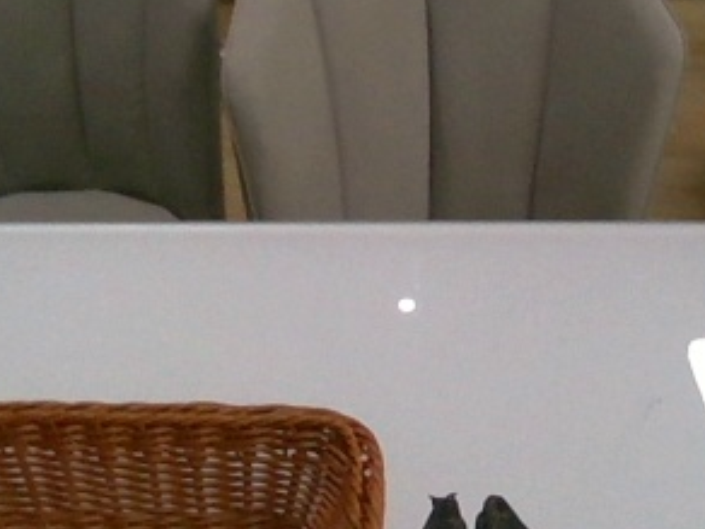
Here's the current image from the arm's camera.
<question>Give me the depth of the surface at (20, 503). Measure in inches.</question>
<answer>The surface at (20, 503) sits about 18.6 inches away.</answer>
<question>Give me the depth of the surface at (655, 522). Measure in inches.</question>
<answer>The surface at (655, 522) sits about 19.6 inches away.</answer>
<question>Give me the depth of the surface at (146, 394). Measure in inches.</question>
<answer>The surface at (146, 394) sits about 22.7 inches away.</answer>
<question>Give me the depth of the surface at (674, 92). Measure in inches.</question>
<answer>The surface at (674, 92) sits about 37.5 inches away.</answer>
